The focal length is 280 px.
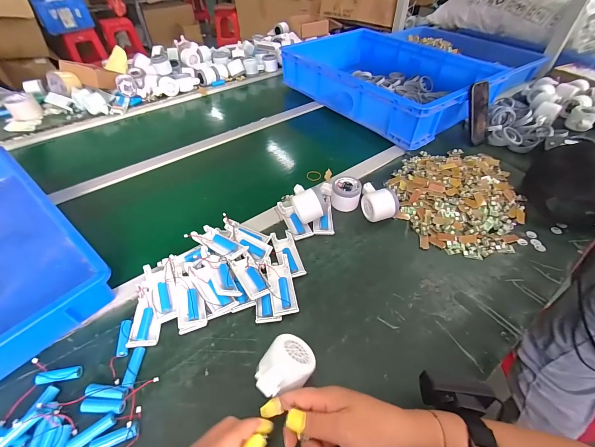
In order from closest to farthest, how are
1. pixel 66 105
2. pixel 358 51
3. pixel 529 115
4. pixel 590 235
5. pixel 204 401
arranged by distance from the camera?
pixel 204 401, pixel 590 235, pixel 529 115, pixel 66 105, pixel 358 51

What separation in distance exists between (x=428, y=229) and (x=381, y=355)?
0.27 m

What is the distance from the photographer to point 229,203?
1022 mm

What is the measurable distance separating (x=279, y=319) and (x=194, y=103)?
919mm

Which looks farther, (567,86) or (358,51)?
(358,51)

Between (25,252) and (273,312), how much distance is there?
1.538 feet

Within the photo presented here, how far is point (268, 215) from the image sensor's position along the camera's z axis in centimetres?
58.9

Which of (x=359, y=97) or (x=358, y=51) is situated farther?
(x=358, y=51)

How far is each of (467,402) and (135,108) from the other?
1.08 m

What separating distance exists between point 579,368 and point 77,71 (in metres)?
1.59

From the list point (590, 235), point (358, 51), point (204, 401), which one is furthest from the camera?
point (358, 51)

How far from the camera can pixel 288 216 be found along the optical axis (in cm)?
57.5

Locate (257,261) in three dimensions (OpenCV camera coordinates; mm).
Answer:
(-70, 65, 493)

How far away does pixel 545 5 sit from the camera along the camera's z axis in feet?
3.33

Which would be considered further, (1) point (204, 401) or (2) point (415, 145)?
(2) point (415, 145)

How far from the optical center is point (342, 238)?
54.5 cm

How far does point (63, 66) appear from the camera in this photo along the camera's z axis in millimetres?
911

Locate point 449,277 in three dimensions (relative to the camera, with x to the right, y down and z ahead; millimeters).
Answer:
(258, 92, 483)

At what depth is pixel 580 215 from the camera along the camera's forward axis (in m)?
0.57

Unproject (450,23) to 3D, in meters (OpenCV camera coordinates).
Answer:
(0.673, -0.882, 1.253)

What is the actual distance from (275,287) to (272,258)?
70mm

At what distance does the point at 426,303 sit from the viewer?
45.0 cm

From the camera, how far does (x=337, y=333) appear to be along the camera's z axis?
1.382 feet
